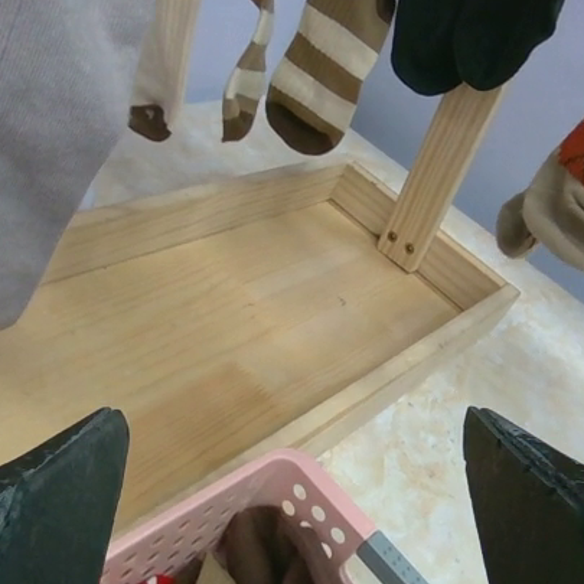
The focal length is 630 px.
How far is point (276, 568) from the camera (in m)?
0.33
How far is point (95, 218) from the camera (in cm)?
45.7
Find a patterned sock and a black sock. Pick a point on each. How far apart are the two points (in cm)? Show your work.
Patterned sock: at (245, 84), depth ≈ 52.2 cm
Black sock: at (428, 26), depth ≈ 48.4 cm
Gap in the image plane ≈ 14.9 cm
Depth gap = 52.2 - 48.4 = 3.8 cm
Total distance = √(gap in the image plane² + depth gap²) = √(14.9² + 3.8²) = 15.4 cm
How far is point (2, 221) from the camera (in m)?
0.20
